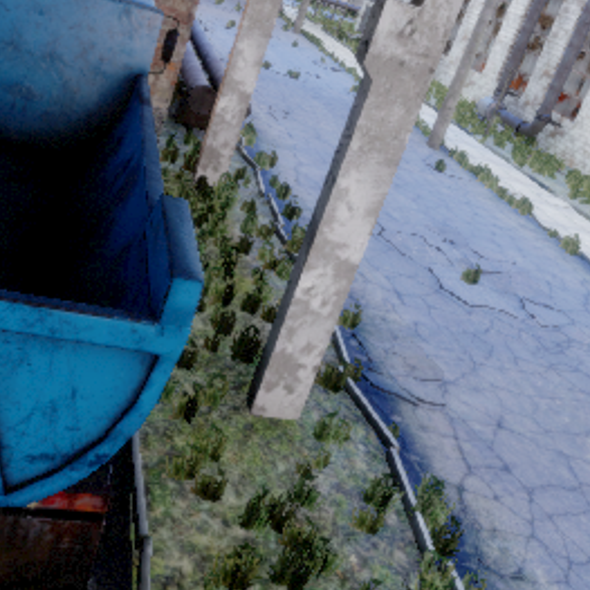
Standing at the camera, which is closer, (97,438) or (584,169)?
(97,438)

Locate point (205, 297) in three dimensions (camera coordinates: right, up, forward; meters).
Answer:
(-1.31, 0.05, 10.60)

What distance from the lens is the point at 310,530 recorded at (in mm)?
7058

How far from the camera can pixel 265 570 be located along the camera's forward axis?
6828mm

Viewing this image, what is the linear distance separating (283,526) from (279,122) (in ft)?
52.5

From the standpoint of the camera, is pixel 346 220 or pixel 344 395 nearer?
pixel 346 220

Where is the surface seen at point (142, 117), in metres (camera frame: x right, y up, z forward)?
(-1.55, 1.83, 7.06)

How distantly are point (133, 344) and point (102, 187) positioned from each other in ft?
12.3

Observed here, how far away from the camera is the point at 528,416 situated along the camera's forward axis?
10780 mm

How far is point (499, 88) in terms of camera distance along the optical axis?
114 feet

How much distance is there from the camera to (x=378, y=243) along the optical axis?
49.0 feet

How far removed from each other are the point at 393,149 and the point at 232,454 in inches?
142

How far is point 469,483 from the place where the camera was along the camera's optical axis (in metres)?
8.93

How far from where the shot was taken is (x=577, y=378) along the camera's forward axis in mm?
12449

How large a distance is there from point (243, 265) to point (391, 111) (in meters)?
5.37

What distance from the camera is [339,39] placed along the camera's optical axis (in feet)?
160

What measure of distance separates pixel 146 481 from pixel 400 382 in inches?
169

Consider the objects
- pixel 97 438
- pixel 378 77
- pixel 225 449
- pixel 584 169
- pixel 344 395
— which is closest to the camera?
pixel 97 438

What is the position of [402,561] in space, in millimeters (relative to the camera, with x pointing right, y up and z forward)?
(1030, -2467, 7496)

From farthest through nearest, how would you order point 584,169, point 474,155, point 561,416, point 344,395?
point 584,169 → point 474,155 → point 561,416 → point 344,395

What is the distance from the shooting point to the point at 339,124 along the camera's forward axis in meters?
23.9

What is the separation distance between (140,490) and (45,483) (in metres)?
2.71

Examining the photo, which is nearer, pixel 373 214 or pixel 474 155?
pixel 373 214
